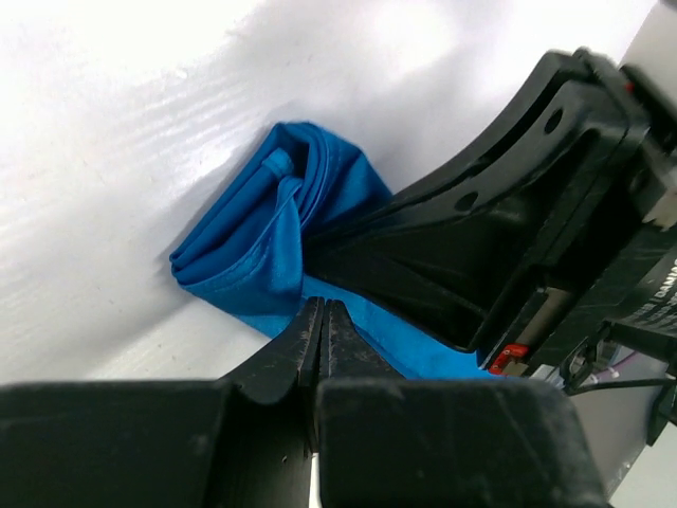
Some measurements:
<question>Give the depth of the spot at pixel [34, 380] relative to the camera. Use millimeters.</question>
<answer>Around 139 mm.</answer>
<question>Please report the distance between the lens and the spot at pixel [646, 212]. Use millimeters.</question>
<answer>About 97 mm.</answer>
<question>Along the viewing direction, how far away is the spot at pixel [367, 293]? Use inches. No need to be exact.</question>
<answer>That's 7 in.</answer>
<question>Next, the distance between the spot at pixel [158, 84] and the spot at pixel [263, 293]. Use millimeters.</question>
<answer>Around 79 mm, point to point.</answer>
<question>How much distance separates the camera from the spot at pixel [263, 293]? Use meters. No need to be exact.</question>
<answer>0.15 m, roughly.</answer>
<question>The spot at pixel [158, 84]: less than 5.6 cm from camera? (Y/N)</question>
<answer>N.</answer>
